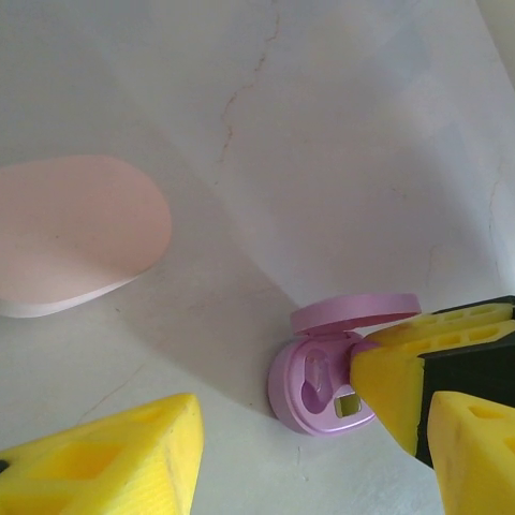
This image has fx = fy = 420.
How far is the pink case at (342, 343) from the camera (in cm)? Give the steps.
Real span: about 6.0 cm
Edges: (303, 433), (364, 294)
Span in the image = sqrt((364 - 303)^2 + (433 - 294)^2) = 152 px
Distance = focal length * real span / span in the image = 420 * 6.0 / 152 = 16.6 cm
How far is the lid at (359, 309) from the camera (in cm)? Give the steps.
Real span: about 5.2 cm
Edges: (291, 324), (417, 297)
Span in the image = sqrt((417 - 291)^2 + (324 - 297)^2) = 129 px
Distance = focal length * real span / span in the image = 420 * 5.2 / 129 = 16.9 cm
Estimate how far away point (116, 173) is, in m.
0.130
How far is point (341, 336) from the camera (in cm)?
18.3
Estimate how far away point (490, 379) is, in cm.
13.1
